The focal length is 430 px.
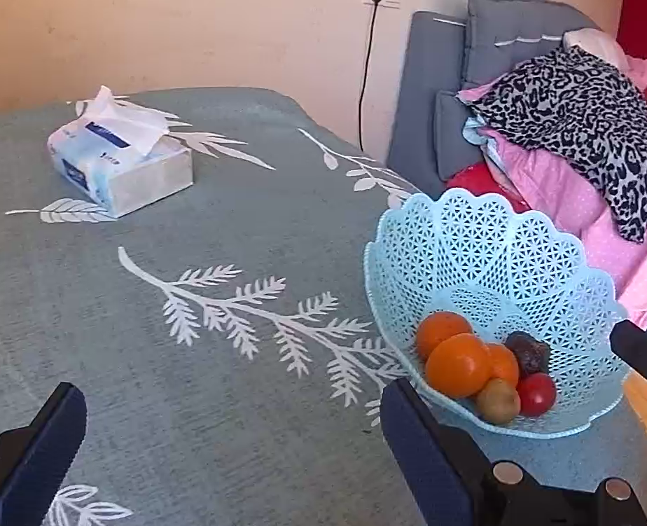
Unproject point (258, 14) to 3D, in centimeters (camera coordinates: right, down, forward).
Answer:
(-15.6, -72.5, 110.3)

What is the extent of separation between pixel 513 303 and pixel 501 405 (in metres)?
0.14

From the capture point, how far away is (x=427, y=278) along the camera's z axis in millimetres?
343

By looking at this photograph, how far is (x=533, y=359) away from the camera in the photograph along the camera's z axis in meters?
0.26

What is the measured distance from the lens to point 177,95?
53.2cm

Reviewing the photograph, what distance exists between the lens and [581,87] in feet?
4.16

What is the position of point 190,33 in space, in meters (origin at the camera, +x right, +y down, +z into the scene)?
(-0.336, -0.634, 1.022)

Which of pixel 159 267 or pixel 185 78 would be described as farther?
pixel 185 78

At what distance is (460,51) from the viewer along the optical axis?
1.46 metres

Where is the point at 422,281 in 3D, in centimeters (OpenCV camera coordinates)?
(8.0, 1.4, 33.9)

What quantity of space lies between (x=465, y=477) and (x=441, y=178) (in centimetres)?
159.5

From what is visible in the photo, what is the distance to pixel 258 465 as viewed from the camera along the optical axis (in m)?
0.21

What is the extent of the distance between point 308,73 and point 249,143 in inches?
37.86

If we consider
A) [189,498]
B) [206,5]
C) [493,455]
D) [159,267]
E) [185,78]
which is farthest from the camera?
[185,78]

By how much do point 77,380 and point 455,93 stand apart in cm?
154.5

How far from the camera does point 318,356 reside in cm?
27.7

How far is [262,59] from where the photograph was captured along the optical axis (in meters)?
1.20

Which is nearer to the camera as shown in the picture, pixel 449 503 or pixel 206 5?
pixel 449 503

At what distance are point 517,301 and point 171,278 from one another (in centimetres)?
28.3

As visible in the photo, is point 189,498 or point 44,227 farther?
point 44,227

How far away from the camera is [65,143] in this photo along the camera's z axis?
1.139 ft

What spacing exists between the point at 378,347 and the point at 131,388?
16.6 cm

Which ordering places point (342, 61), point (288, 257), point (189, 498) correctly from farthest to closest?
point (342, 61)
point (288, 257)
point (189, 498)
